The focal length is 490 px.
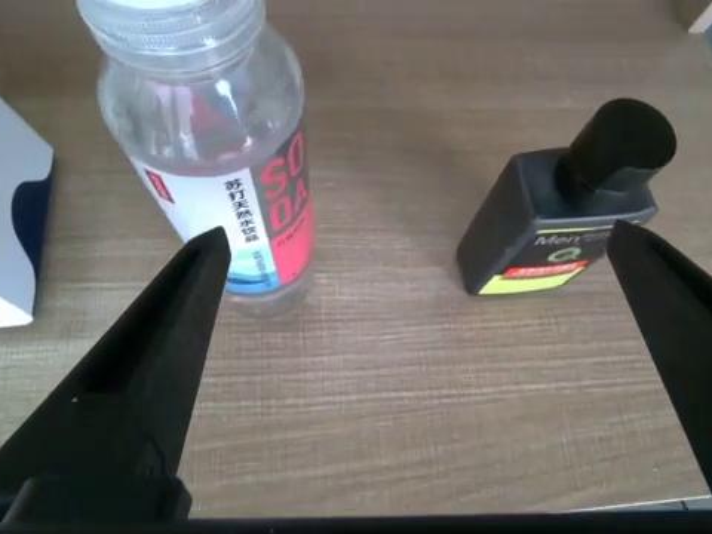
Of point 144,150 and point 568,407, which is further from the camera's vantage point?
point 568,407

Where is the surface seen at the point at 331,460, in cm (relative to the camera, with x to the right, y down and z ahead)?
(-1.2, 9.8, 24.8)

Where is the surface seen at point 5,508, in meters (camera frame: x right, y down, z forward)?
(-0.044, 0.031, 0.063)

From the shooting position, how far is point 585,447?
0.847 ft

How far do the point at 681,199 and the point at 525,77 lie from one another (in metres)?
0.141

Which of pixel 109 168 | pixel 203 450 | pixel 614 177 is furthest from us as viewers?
pixel 109 168

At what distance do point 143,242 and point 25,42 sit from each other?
181mm

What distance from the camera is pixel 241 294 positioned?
22.8 centimetres

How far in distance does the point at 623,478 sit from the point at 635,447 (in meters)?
0.019

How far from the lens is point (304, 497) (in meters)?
0.241

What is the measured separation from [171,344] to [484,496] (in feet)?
0.708

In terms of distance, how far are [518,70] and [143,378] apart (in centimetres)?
36.2

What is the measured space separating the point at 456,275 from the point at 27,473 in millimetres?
249

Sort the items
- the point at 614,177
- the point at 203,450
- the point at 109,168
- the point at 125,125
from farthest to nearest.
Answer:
the point at 109,168 → the point at 203,450 → the point at 614,177 → the point at 125,125

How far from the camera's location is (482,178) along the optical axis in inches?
12.52

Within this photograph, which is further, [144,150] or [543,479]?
[543,479]

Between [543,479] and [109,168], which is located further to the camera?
[109,168]

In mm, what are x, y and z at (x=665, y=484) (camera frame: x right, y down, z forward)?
(167, 118, 254)

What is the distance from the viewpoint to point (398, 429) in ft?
0.839

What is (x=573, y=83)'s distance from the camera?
1.171ft

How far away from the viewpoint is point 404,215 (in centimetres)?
30.4

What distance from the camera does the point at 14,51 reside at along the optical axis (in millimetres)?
336

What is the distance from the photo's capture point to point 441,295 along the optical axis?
285 millimetres
